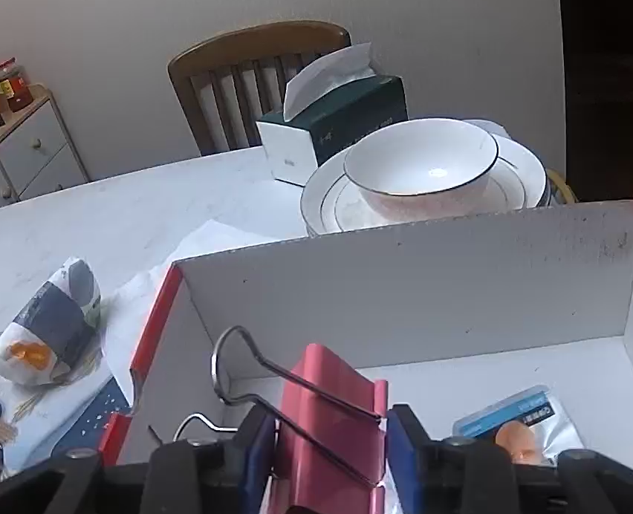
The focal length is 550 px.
depth at the spot at [558, 446]	0.271 metres.
the spot at [427, 160] z-depth	0.435 metres.
point-to-point distance the spot at [619, 111]–the spot at [70, 172]	2.185 metres.
